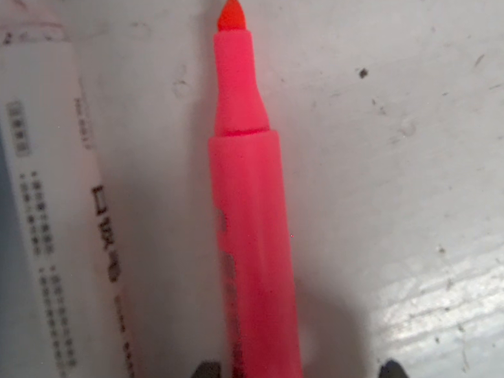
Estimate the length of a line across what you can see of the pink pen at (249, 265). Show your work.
Physical span ≈ 1.4 cm
Edge pixels: (222, 268), (291, 261)
Span in the image = √((291 − 222)² + (268 − 261)²) = 69 px
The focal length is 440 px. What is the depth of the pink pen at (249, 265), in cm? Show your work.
Depth = focal length × physical span ÷ span in the image = 440 × 1.4 ÷ 69 = 8.9 cm
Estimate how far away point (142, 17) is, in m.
0.094
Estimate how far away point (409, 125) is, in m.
0.099
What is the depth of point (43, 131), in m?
0.081
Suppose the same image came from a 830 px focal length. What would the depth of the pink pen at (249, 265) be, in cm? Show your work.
Depth = focal length × physical span ÷ span in the image = 830 × 1.4 ÷ 69 = 16.8 cm
